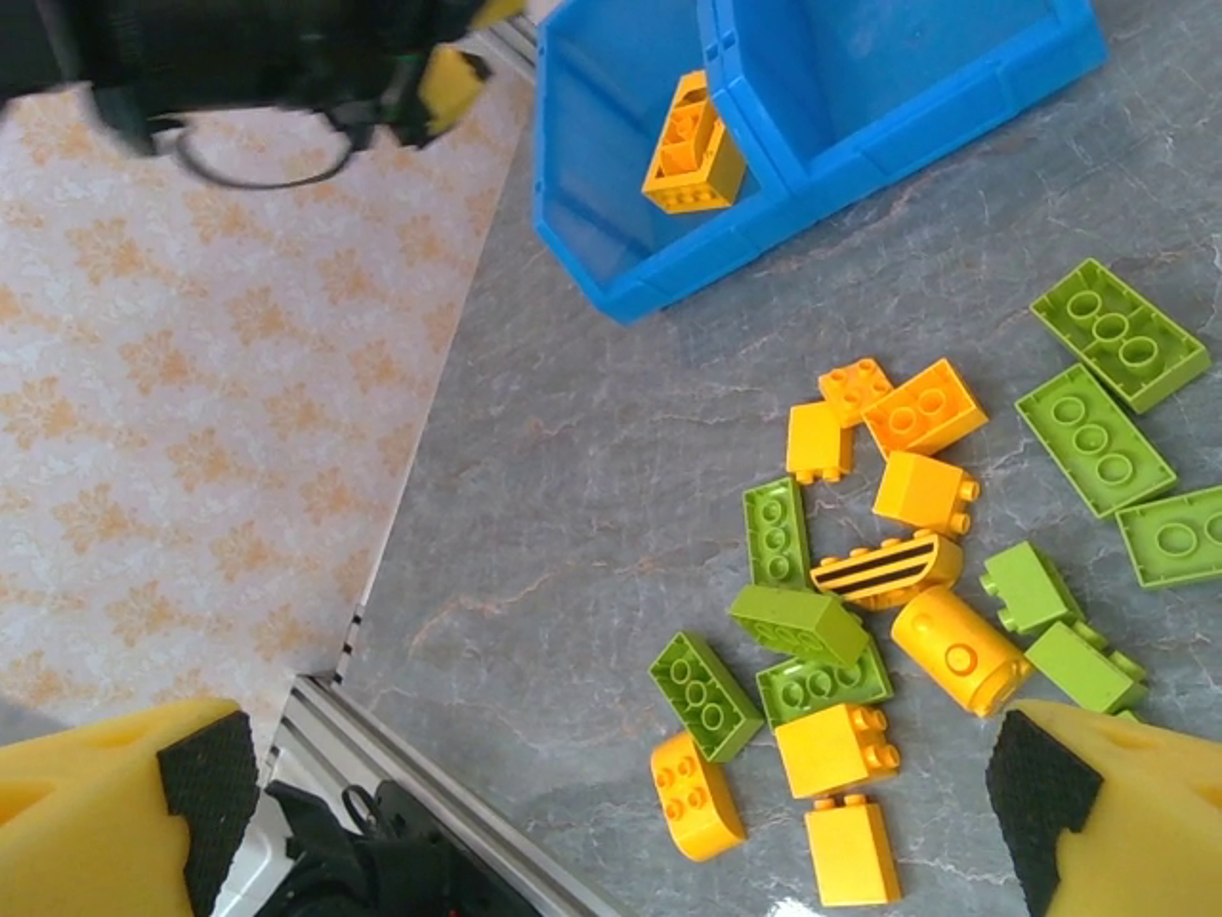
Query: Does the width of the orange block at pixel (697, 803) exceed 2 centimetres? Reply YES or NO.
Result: YES.
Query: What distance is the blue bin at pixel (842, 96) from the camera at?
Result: The range from the camera to the blue bin at pixel (842, 96) is 47.8 centimetres.
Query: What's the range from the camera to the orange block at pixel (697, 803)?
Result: Measured from the camera, the orange block at pixel (697, 803) is 38.0 centimetres away.
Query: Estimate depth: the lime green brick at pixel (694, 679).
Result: The lime green brick at pixel (694, 679) has a depth from the camera of 40.6 centimetres.
